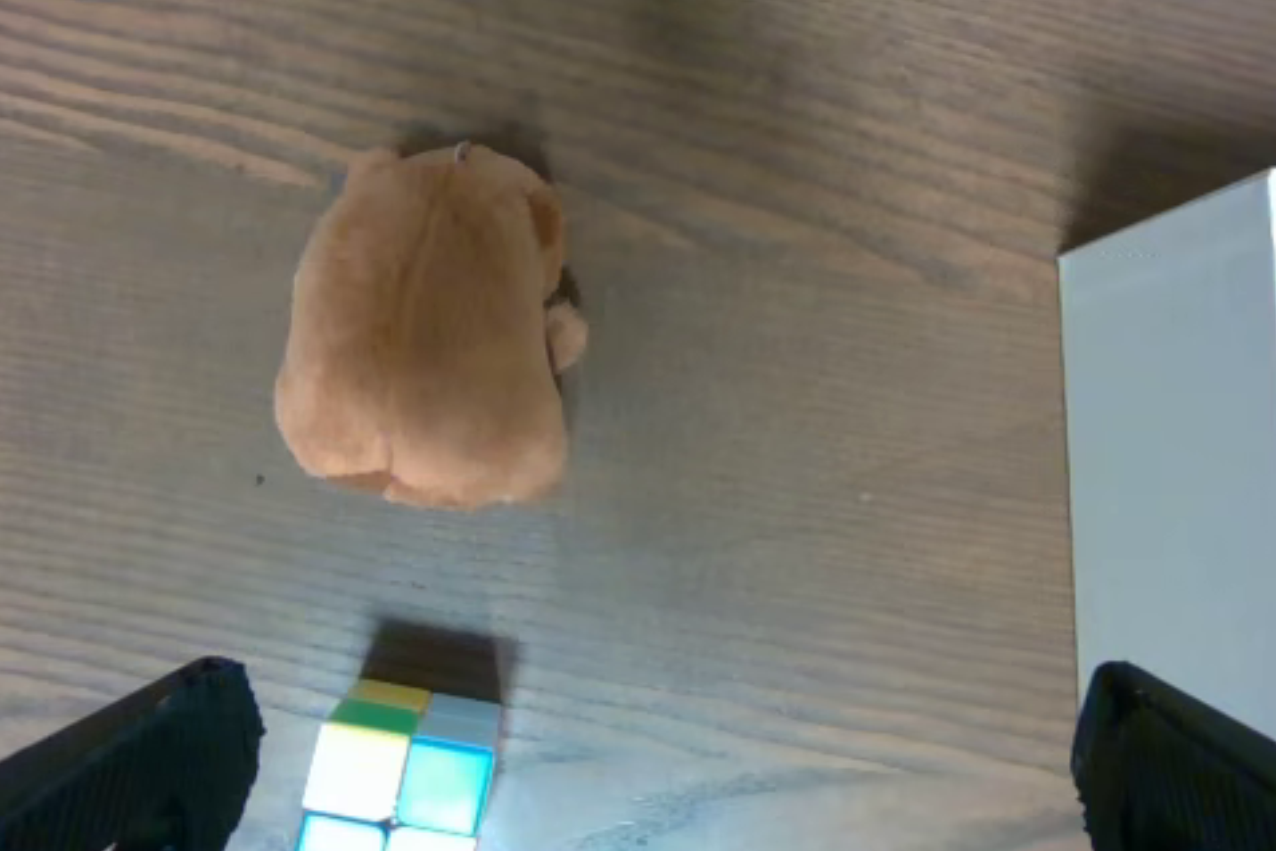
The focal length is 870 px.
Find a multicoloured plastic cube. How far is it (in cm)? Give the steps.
Position in the image: (407, 747)
Edge pixels: (310, 775), (484, 809)
Apparent size = √((484 − 310)² + (809 − 775)²) = 177 px
Real size ≈ 5.1 cm
Depth = focal length × real size / apparent size = 870 × 5.1 / 177 = 25.1 cm
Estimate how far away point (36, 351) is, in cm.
29.1
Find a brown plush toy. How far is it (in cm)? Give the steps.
Position in the image: (418, 410)
Edge pixels: (407, 500), (467, 147)
Apparent size = √((467 − 407)² + (500 − 147)²) = 358 px
Real size ≈ 10.2 cm
Depth = focal length × real size / apparent size = 870 × 10.2 / 358 = 24.8 cm
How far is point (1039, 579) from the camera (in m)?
0.330
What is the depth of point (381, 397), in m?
0.226
